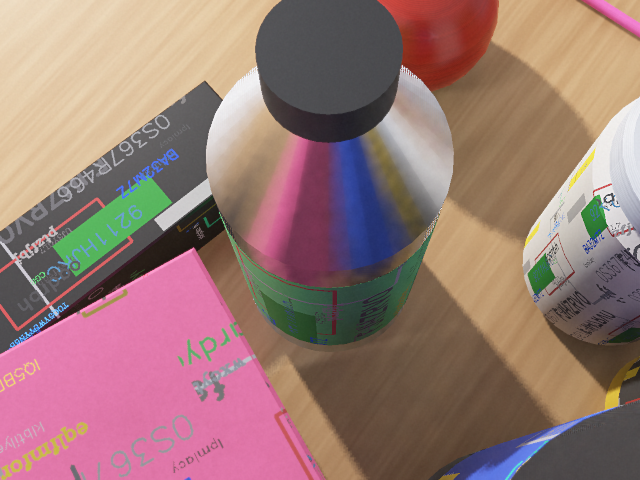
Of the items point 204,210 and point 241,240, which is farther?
point 204,210

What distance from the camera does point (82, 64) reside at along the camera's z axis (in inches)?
13.70

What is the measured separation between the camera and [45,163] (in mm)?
333

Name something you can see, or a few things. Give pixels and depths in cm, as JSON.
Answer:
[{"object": "bottle", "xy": [329, 172], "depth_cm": 17.7}]

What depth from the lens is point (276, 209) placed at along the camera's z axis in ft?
0.616

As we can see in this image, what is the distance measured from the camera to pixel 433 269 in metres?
0.316

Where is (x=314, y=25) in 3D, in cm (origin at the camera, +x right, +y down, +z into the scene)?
(-0.1, -4.4, 16.1)

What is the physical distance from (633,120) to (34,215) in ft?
0.671

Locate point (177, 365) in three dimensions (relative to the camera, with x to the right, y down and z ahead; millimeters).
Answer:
(-25, 22, 140)

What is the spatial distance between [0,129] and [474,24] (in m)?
0.203

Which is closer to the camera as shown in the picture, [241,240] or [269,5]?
[241,240]

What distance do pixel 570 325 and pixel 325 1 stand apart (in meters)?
0.178

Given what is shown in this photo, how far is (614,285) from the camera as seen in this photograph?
0.793 feet

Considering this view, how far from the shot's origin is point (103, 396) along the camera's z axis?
138 mm

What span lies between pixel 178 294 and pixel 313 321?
115 mm

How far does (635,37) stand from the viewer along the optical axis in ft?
1.142

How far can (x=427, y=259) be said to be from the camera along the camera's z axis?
318 millimetres

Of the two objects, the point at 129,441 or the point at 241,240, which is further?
the point at 241,240
